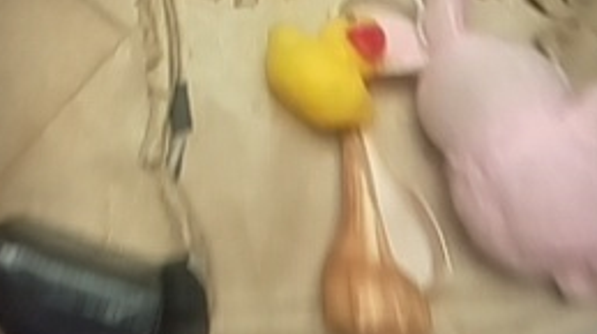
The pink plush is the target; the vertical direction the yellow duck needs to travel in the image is down.
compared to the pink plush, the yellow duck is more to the left in this shot.
